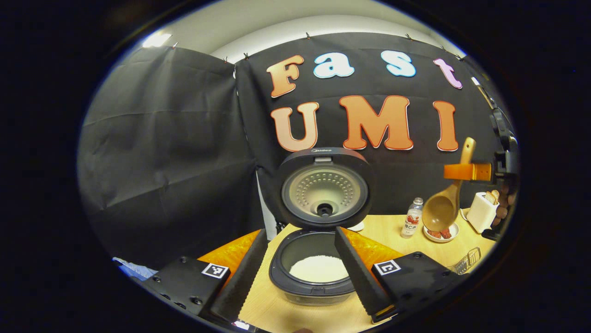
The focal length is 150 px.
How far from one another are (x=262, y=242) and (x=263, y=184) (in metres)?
0.980

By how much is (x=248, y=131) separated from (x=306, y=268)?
3.235 ft

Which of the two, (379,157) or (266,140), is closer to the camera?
(379,157)

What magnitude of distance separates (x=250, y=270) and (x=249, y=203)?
96.3cm

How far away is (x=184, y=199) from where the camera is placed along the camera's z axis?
531 millimetres

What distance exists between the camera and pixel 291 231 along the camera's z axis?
2.124ft

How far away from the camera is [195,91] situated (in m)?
0.581

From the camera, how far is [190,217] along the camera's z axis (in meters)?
0.548

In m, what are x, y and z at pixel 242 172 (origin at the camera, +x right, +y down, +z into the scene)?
(-0.351, 0.019, 0.931)

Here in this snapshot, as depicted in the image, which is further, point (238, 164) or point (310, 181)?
point (238, 164)

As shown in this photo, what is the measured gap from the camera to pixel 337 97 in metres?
0.653

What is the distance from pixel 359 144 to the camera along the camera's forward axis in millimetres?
660

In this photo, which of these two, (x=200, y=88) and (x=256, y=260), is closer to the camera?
(x=256, y=260)

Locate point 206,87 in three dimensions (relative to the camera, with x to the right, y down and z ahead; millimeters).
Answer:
(-551, -579, 652)

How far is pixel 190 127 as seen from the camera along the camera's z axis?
23.00 inches

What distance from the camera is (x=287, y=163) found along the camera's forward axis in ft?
0.947

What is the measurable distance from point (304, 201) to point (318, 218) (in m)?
0.067
